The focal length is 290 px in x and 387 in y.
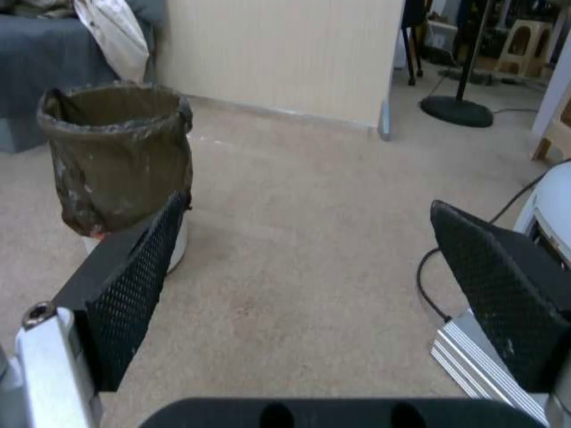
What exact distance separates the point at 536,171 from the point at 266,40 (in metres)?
1.235

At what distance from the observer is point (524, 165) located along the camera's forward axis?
122.4 centimetres

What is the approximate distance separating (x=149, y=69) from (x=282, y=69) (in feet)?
2.173

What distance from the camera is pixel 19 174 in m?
0.831

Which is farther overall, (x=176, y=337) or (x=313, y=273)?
(x=313, y=273)

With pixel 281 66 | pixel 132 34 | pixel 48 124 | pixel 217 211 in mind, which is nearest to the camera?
pixel 48 124

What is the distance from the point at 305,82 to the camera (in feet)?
4.590

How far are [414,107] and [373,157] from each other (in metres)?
0.813

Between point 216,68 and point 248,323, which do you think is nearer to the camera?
point 248,323

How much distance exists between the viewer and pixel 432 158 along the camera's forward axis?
118.8 centimetres

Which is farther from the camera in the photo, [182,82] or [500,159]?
[182,82]

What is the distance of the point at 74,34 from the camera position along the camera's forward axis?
1.012m

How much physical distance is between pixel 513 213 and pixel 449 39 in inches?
118.95

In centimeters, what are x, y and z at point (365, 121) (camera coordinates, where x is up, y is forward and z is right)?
(33.5, 141.4, 38.4)

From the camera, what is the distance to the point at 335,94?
4.580 feet

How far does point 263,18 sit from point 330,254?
39.71 inches

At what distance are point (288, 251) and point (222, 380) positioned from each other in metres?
0.291

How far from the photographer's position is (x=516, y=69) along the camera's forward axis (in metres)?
3.182

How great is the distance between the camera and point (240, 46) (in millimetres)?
1391

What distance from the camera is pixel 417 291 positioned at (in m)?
0.614

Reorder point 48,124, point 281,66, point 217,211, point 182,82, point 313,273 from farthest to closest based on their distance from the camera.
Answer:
1. point 182,82
2. point 281,66
3. point 217,211
4. point 313,273
5. point 48,124

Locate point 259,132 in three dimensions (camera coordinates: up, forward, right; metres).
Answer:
(0.256, 1.232, -0.117)

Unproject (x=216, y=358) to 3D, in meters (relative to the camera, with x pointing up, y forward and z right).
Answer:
(-0.173, 0.462, -0.112)
